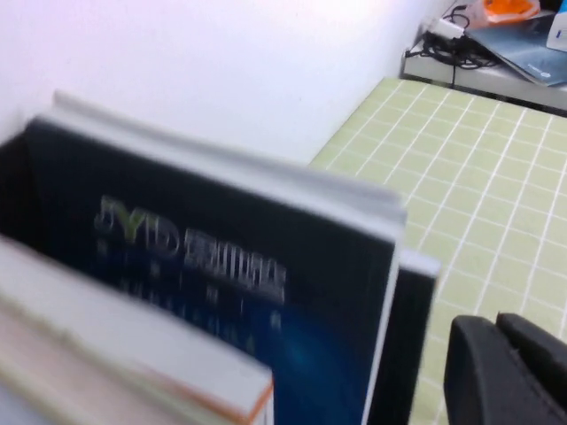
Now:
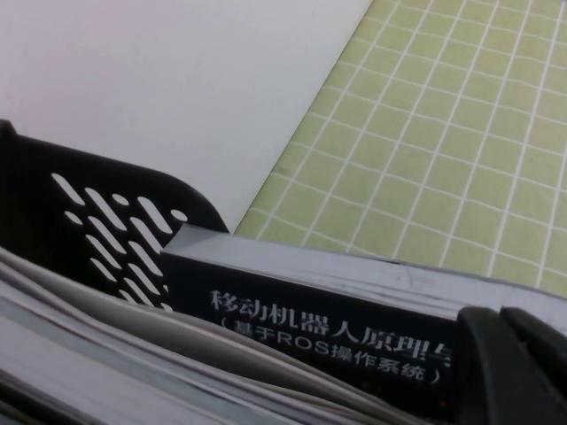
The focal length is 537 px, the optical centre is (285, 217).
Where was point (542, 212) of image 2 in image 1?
[464, 286]
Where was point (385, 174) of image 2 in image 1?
hidden
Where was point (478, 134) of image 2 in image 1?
[419, 223]
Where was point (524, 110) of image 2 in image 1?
[459, 207]
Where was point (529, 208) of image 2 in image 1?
[454, 282]
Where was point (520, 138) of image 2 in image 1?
[453, 228]
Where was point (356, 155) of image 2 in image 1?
hidden
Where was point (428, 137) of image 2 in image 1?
hidden
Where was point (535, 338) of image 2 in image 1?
on the gripper
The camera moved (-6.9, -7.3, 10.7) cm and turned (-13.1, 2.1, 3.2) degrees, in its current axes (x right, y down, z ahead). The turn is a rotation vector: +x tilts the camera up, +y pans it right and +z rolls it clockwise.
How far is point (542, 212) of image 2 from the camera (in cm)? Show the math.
In image 1: (464, 286)
Lens distortion: small
Without the rotation = (464, 286) rotated by (13.1, -2.1, -3.2) degrees = (442, 153)
Disparity in x = 442 - 542 = -100 px
Pixels from centre = 442 - 285 = 157 px
Depth = (focal length · move right - pixels from centre · move ahead) / disparity = (537 · (-6.9) - 157 · 10.7) / (-100) = (-3705.3 - 1679.9) / (-100) = -5385.2 / (-100) = 53.9 cm
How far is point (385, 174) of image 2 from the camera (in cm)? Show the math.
In image 1: hidden, so can't triangulate
Depth ≈ 58.6 cm
